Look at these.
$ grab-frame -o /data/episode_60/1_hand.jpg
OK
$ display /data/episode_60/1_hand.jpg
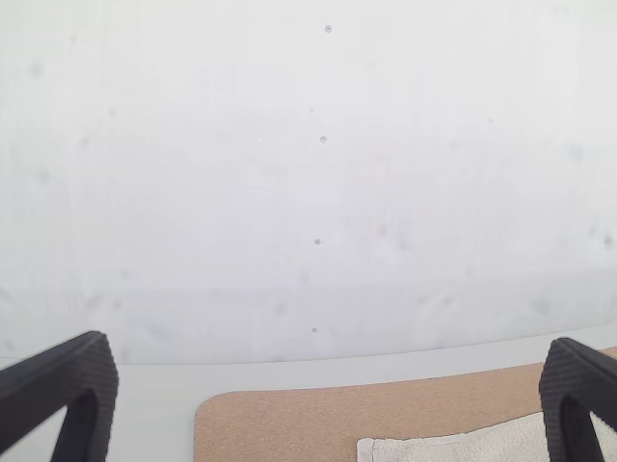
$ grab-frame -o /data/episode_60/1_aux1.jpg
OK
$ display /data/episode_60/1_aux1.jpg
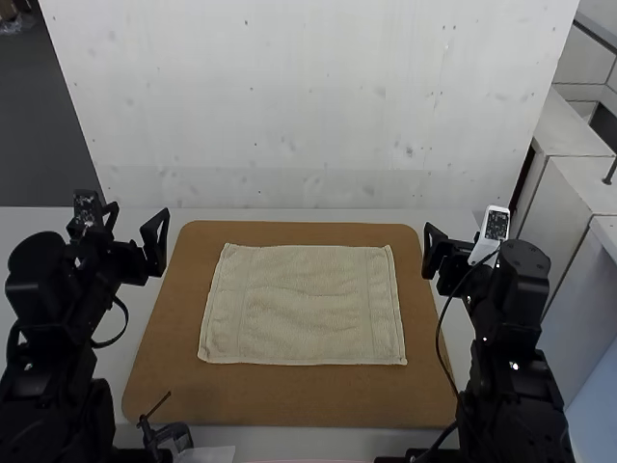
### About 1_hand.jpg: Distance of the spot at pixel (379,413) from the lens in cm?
about 44.0 cm

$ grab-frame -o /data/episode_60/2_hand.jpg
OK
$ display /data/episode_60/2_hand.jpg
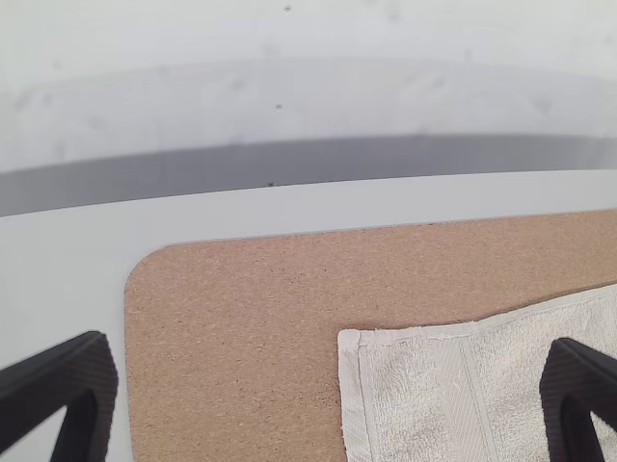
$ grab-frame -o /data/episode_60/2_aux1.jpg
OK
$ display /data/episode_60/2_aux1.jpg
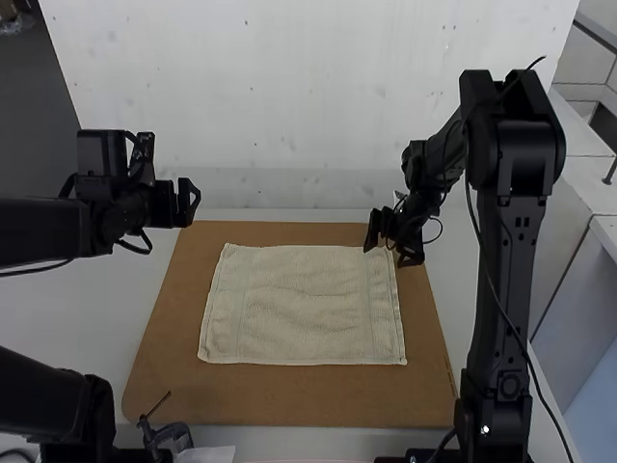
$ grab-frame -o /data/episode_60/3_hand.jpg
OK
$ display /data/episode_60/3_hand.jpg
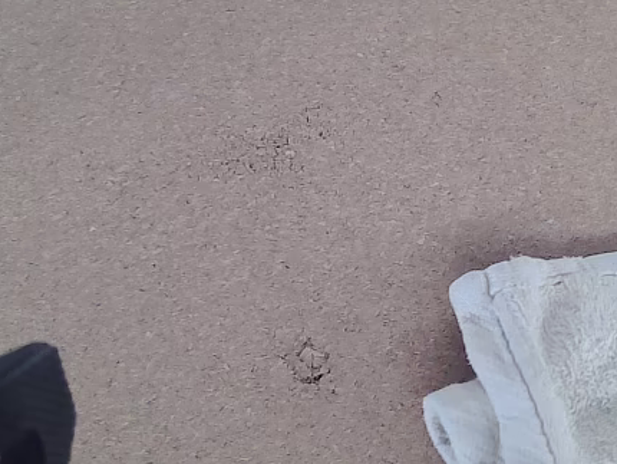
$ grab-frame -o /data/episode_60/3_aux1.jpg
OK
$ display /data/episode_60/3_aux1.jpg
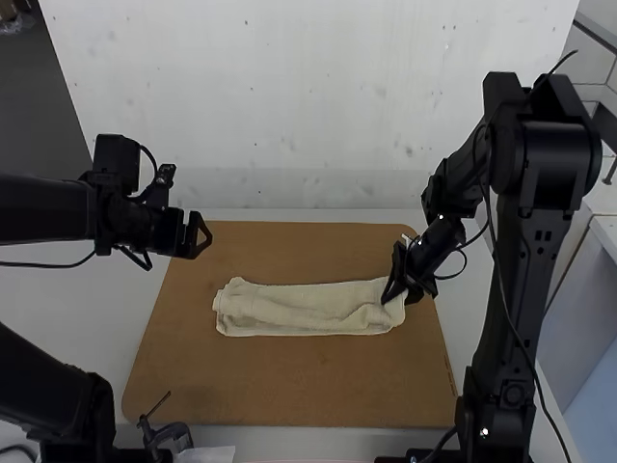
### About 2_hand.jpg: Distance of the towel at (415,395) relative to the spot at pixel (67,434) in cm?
about 25.0 cm

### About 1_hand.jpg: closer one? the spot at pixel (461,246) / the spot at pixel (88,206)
the spot at pixel (88,206)

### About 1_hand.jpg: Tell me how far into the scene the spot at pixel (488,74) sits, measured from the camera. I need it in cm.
about 70.7 cm

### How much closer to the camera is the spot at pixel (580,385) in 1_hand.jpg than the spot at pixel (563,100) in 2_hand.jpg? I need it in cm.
65.9 cm

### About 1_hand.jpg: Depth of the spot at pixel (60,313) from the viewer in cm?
about 73.7 cm

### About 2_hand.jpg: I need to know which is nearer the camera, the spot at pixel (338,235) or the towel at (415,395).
the towel at (415,395)

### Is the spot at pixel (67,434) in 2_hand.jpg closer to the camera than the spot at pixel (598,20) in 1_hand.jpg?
yes

